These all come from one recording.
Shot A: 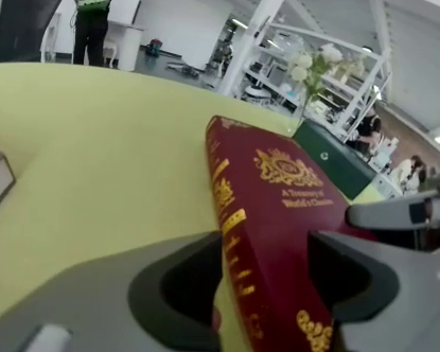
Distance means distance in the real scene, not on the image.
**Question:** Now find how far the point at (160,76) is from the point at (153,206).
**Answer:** 3.32 m.

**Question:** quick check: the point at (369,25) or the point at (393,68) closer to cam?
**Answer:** The point at (369,25).

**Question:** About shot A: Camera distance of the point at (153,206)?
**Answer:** 0.16 m.

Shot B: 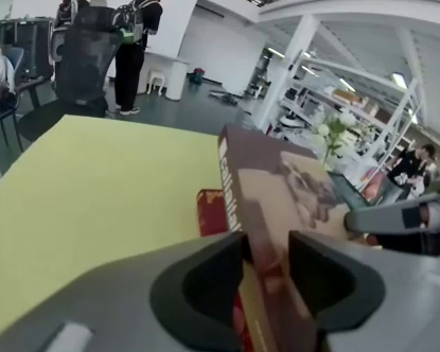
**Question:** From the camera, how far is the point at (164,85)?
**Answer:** 2.71 m.

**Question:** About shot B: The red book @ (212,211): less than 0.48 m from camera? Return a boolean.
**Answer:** True

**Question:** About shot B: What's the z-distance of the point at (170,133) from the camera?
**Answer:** 0.53 m.

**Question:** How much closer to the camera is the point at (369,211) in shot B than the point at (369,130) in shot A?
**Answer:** 1.44 m.

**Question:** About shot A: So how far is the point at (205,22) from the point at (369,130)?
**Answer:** 5.67 m.

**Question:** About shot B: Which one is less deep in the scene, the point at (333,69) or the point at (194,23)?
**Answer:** The point at (333,69).

